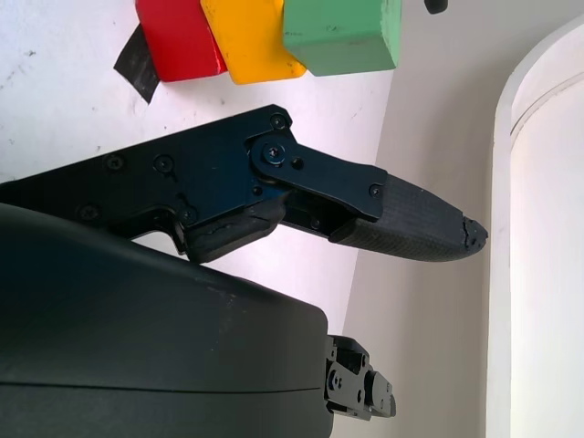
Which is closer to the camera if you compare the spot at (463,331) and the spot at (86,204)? spot at (86,204)
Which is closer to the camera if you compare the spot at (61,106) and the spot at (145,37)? spot at (61,106)
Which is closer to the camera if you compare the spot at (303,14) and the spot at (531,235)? spot at (303,14)
